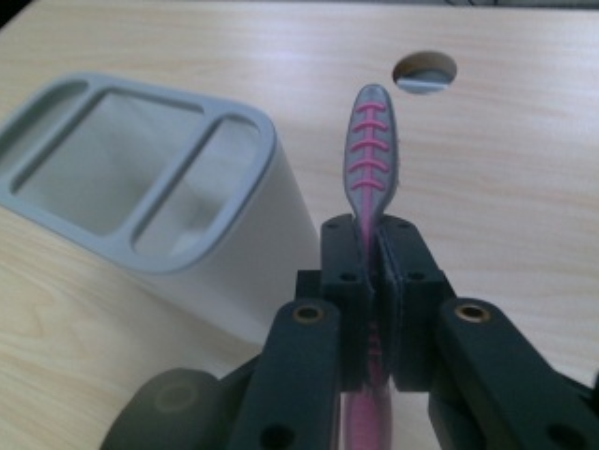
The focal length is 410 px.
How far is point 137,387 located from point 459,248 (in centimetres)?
20.5

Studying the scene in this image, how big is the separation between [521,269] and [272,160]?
0.509ft

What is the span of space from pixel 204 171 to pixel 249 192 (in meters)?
0.042

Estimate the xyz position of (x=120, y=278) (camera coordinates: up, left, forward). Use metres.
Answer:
(-0.037, 0.122, 0.289)

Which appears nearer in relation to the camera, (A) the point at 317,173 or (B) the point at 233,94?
(A) the point at 317,173

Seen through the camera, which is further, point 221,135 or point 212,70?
point 212,70

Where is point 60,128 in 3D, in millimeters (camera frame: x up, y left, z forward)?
(46, 113, 200)

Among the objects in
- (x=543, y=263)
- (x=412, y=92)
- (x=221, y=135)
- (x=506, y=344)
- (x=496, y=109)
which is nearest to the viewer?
(x=506, y=344)

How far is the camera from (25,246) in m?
0.331

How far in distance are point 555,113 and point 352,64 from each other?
0.162 metres

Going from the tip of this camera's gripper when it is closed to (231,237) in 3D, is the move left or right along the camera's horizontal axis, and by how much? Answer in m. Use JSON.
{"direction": "left", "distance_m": 0.040}

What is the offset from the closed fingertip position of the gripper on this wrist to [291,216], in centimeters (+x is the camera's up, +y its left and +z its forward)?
(1.0, 2.0, 6.7)

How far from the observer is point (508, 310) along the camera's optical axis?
0.208 metres

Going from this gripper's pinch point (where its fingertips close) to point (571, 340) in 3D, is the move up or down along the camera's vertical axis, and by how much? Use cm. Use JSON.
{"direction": "down", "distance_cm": 5.1}

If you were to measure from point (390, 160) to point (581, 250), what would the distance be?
17.0cm

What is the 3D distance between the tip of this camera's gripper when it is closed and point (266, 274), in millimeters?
74

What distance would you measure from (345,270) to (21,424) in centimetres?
26.8

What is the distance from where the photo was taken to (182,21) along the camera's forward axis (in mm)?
451

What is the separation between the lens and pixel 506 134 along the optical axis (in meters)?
0.263

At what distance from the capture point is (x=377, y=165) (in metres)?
0.106

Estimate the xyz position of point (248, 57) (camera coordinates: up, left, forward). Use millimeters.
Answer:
(157, 48, 385)

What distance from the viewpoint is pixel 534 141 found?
10.02 inches

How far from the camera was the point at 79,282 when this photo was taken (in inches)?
11.72

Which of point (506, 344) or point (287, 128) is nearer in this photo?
point (506, 344)

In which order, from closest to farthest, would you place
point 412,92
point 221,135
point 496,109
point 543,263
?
1. point 221,135
2. point 543,263
3. point 496,109
4. point 412,92

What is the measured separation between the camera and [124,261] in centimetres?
14.4

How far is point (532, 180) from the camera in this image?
0.241m
